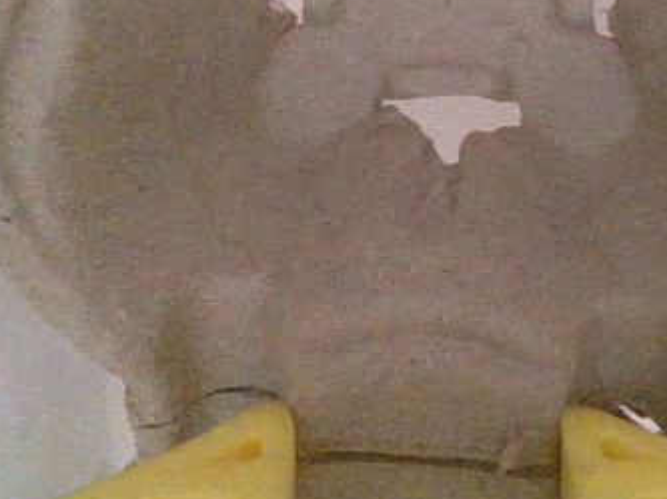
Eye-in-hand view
What is the depth value of the point at column 607, row 435, in cm?
Answer:
8.2
The point at column 21, row 237 to the point at column 351, row 385, how far, in cm?
Answer:
4.0
What is the Euclidean distance between the point at column 427, row 109 and the point at column 549, row 253, in cm?
Answer:
2.3
So how far away from us is the point at column 427, row 109 in this picture, in cm?
Answer:
9.4
distance camera the point at column 245, row 459
(Unit: cm)
Answer:
8.3
The point at column 21, row 237 is how far from the camera, in cm?
Answer:
9.1
what is distance of the point at column 629, row 151 to the camera
(Unit: cm)
Answer:
8.9
Is the separation between the point at column 351, row 385 and the camera under 7 cm? Write 1 for yes and 0 for no.
Answer:
0
